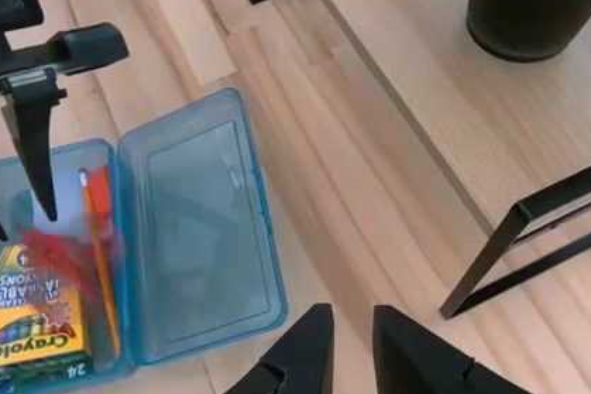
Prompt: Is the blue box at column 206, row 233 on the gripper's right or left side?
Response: left

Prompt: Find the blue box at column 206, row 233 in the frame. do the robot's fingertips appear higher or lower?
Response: lower

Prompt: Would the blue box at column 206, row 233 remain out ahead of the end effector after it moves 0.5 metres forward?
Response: no

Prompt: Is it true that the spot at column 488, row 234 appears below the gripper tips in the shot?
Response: no

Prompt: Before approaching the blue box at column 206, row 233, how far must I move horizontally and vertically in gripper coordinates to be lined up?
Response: left 0.107 metres, down 0.078 metres

